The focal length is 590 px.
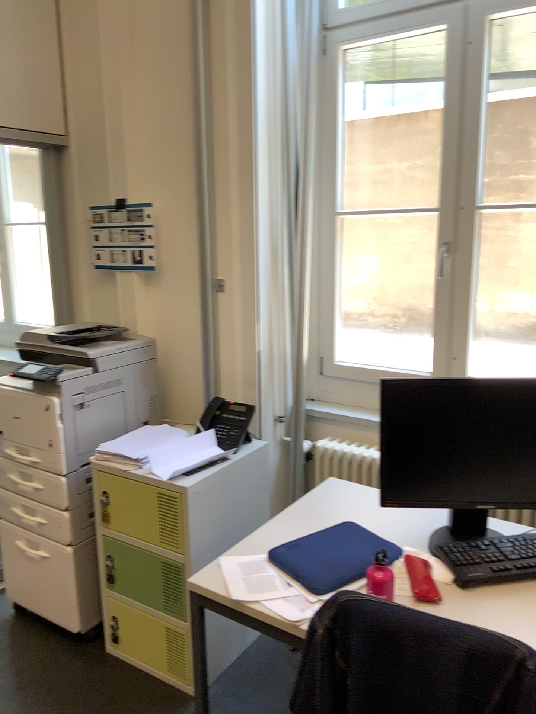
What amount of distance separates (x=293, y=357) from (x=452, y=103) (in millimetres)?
1211

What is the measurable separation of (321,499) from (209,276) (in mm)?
1046

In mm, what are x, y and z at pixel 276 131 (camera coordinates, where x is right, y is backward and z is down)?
(40, -2508, -923)

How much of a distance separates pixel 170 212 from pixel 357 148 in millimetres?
1096

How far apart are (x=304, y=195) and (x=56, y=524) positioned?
5.60 ft

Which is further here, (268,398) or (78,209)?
(78,209)

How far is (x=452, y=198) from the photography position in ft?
7.85

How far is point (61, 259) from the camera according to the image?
9.96 feet

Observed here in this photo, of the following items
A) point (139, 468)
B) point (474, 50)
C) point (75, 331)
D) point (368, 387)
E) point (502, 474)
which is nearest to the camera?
point (502, 474)

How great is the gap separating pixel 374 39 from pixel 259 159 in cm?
71

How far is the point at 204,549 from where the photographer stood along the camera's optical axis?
82.9 inches

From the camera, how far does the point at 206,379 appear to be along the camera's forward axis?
2672 mm

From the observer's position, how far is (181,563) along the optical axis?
6.75ft

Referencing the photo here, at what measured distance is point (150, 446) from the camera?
2.26 m

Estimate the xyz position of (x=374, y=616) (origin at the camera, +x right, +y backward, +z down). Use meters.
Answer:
(0.19, -1.04, 0.47)

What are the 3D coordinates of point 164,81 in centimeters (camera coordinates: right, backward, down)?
(-43, -249, -113)

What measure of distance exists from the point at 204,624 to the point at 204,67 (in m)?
2.13

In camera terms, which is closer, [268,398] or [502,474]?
[502,474]

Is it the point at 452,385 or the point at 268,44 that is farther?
the point at 268,44

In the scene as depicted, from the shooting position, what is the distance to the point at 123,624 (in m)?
2.32

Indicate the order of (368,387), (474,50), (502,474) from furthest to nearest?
(368,387)
(474,50)
(502,474)

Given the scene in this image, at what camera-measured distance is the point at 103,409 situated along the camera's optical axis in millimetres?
2385

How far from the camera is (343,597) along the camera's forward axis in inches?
43.5
